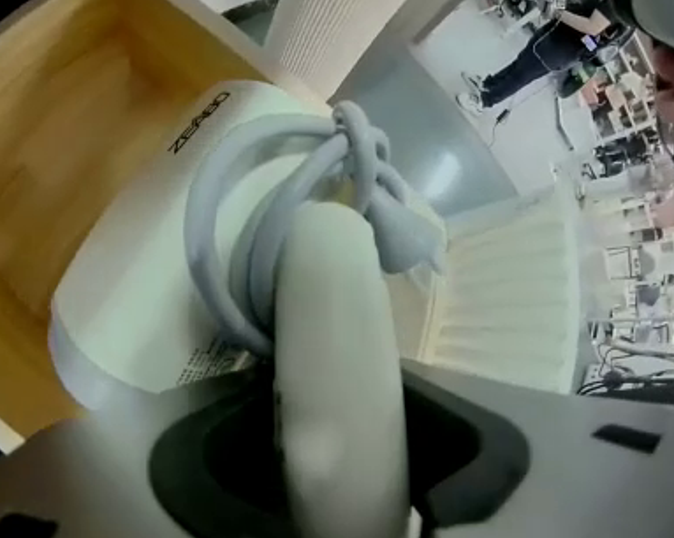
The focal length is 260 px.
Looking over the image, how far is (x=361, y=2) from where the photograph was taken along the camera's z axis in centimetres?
39.2

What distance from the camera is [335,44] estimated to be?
0.513 m

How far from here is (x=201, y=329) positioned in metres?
0.088

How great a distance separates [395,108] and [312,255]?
115.3 cm

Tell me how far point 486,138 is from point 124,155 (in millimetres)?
1792

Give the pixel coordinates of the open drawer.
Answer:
(32,138)

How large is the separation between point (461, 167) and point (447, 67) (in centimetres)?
81.2

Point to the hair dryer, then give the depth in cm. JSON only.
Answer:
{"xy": [155, 298], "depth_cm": 7.9}

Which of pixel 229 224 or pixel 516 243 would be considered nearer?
pixel 229 224

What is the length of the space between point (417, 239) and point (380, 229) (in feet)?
0.056

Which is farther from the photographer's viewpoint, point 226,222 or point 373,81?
point 373,81

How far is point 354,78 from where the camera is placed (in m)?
0.878

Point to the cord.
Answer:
(294, 164)

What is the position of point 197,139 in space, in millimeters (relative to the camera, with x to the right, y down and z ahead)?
(-54, -49, 87)

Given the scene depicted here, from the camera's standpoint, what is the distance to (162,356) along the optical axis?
0.082 metres

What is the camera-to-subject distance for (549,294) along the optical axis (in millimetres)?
103

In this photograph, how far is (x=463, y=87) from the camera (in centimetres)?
141.8

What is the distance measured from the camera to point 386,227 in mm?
106

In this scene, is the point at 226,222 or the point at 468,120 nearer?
the point at 226,222

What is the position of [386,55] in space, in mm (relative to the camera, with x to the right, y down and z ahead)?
(237, -975, 979)
